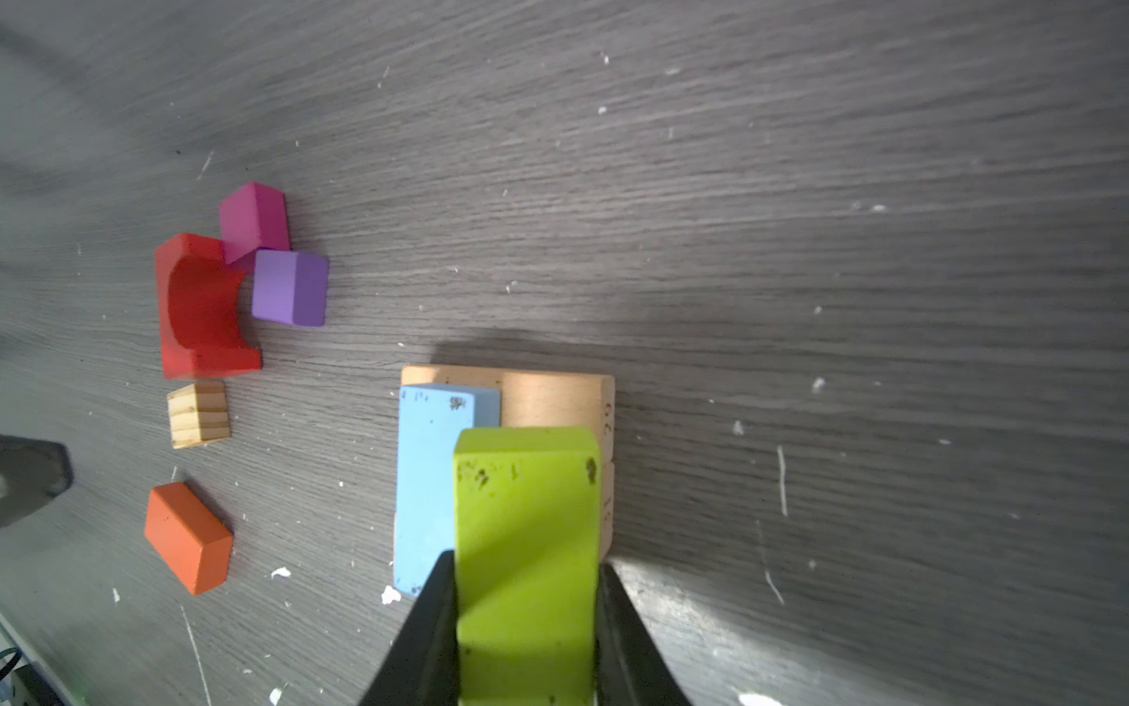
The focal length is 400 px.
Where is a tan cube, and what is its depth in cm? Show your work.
Location: (197, 403)
Edges: (169, 417), (226, 410)
Size in pixels = √((226 - 169)² + (417 - 410)²) = 57 px
Real size ≈ 3.1 cm
Distance = focal length · real size / size in pixels = 400 · 3.1 / 57 = 21.8 cm
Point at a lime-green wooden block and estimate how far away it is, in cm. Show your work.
Location: (527, 474)
Edges: (455, 566), (597, 566)
Size in pixels = 597 - 455 = 142 px
Real size ≈ 2.9 cm
Distance = focal length · real size / size in pixels = 400 · 2.9 / 142 = 8.2 cm
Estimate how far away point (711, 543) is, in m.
0.111
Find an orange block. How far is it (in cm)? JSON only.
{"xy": [190, 538], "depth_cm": 20.7}
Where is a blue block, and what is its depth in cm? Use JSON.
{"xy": [441, 410], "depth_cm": 11.6}
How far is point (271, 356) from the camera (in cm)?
19.9
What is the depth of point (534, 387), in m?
0.119
